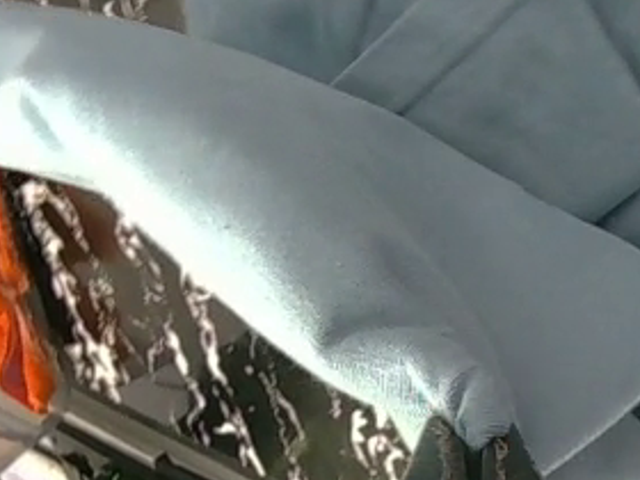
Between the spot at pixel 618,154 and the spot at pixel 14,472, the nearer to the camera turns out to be the spot at pixel 618,154.
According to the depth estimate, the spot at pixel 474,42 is 28.1 cm from the camera.
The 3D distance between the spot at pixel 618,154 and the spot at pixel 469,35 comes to 6.0 cm.
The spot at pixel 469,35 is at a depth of 28.2 cm.
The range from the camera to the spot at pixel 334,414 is 45.1 cm.
